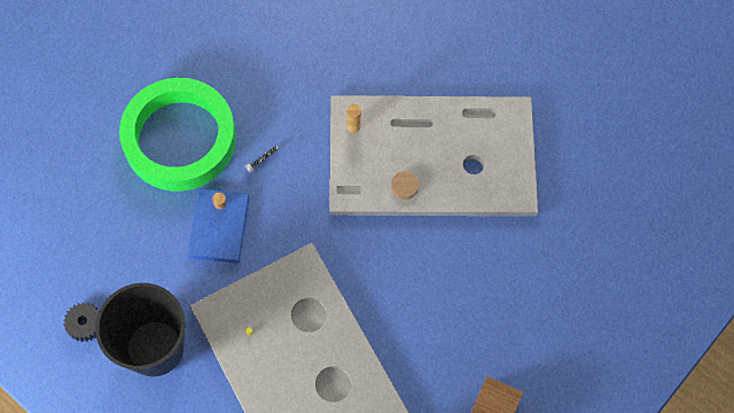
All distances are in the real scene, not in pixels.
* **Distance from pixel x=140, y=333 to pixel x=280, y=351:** 12 cm
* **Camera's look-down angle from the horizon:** 69°
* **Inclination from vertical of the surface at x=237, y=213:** 89°
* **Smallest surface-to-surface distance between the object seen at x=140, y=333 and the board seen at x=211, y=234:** 6 cm
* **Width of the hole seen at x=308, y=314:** 3 cm
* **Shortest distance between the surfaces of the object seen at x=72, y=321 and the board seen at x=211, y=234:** 9 cm
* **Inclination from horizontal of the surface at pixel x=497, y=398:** 0°
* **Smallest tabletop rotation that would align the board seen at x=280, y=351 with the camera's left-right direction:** 61°
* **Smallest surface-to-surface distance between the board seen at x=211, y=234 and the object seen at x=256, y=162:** 2 cm
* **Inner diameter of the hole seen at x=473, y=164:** 2 cm
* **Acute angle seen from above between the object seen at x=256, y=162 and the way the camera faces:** 46°
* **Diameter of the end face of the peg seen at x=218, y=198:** 1 cm
